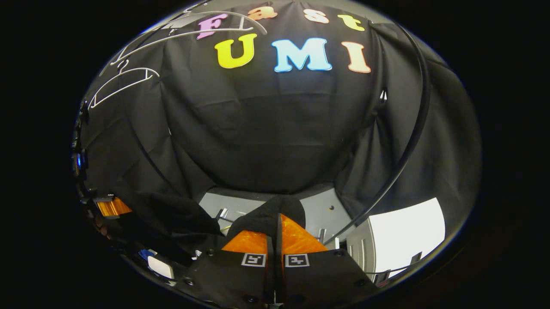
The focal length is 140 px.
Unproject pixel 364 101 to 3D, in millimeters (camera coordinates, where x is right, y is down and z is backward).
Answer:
(581, -419, -704)

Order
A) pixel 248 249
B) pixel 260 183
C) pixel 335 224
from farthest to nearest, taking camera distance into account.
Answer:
1. pixel 260 183
2. pixel 335 224
3. pixel 248 249

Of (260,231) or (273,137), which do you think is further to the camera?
(273,137)

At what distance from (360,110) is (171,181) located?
1646 mm

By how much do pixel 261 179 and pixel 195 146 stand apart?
63.7 cm

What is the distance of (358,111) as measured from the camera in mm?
752

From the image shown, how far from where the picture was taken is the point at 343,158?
1031mm

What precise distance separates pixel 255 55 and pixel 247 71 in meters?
0.13

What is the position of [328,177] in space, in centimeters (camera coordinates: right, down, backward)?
(45.7, 19.5, -115.1)

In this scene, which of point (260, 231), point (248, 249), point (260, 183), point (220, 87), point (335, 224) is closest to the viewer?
point (248, 249)

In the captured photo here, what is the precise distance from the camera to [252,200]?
3.828ft

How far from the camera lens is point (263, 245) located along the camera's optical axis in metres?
0.08

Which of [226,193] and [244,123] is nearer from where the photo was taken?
[244,123]

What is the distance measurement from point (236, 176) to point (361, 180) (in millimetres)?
1053

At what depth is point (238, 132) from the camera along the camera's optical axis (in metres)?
0.91

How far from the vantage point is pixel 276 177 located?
112.1cm

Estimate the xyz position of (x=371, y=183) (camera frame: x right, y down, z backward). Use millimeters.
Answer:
(723, 226, -849)

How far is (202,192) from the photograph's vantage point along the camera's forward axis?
4.072ft

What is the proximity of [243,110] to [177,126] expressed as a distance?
0.60 m

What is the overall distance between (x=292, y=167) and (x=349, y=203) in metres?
0.62

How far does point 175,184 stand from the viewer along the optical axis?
3.309ft

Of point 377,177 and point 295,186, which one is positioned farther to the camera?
point 295,186

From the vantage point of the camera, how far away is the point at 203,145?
3.241 feet
